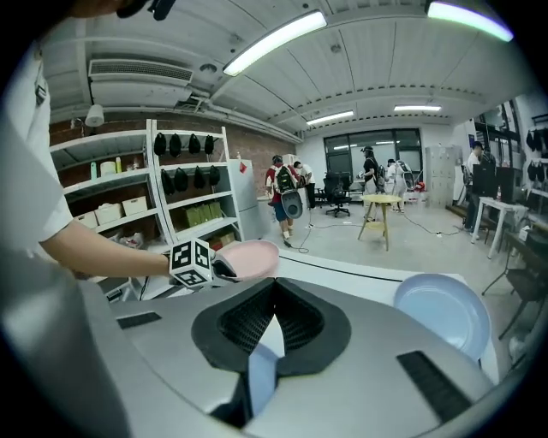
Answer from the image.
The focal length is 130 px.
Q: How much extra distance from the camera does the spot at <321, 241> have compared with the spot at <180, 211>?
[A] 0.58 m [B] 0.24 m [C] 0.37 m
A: C
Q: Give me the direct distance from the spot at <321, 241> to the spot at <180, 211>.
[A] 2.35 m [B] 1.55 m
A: A
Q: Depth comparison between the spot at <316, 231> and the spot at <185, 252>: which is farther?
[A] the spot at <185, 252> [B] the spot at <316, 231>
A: B
